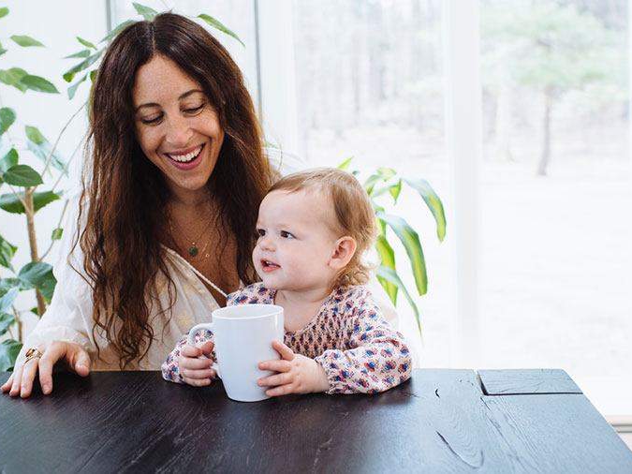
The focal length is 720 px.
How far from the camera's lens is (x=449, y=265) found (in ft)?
8.09

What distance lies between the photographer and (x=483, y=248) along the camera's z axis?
2.47m

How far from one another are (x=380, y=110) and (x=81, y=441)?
74.7 inches

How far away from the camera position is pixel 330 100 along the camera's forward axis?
2.53 metres

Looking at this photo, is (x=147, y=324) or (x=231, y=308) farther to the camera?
(x=147, y=324)

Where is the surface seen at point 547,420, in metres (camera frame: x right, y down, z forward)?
(0.28, 0.22, 0.86)

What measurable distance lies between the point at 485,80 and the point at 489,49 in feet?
0.34

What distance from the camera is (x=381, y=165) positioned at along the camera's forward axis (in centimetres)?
256

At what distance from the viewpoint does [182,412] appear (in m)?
0.91

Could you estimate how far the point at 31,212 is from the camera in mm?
1994

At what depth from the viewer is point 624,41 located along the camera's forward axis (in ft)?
7.89

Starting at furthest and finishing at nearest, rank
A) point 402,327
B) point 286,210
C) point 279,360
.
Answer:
point 402,327 > point 286,210 > point 279,360

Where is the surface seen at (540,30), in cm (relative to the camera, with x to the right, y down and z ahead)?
(76, -70, 243)

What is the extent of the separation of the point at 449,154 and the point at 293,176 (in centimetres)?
133

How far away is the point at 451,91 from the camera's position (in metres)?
2.37

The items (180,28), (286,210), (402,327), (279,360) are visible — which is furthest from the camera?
(402,327)

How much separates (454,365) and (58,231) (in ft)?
4.48

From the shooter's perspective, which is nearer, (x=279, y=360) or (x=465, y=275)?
(x=279, y=360)

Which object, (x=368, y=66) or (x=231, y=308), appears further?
(x=368, y=66)

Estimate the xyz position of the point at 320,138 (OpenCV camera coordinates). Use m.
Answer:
(0.02, -0.35, 2.55)

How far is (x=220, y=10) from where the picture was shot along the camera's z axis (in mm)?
2446

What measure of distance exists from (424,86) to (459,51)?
0.59ft

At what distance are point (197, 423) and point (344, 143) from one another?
1.79 meters
